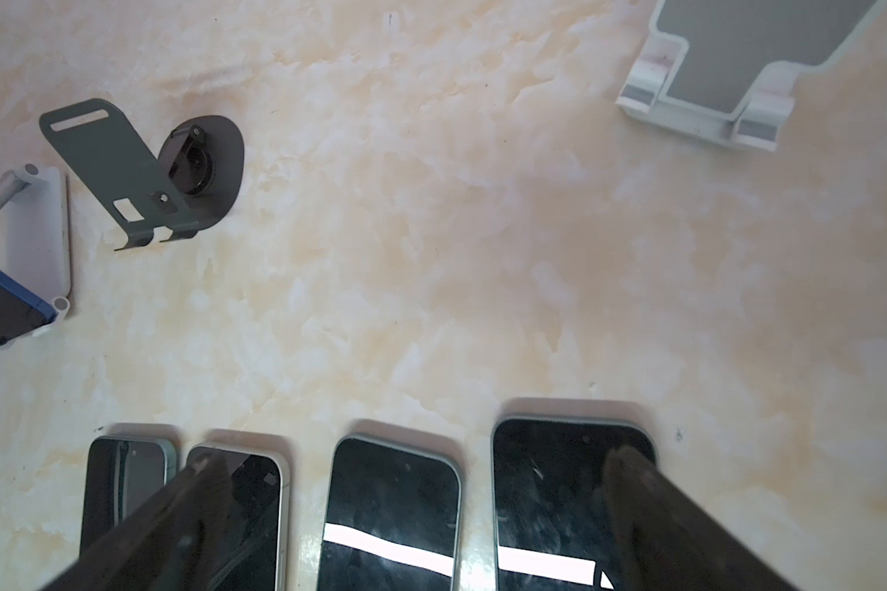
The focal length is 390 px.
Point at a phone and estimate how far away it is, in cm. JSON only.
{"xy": [391, 529], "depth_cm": 19.6}
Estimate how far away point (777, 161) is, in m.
0.181
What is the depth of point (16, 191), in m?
0.316
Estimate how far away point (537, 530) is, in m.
0.176
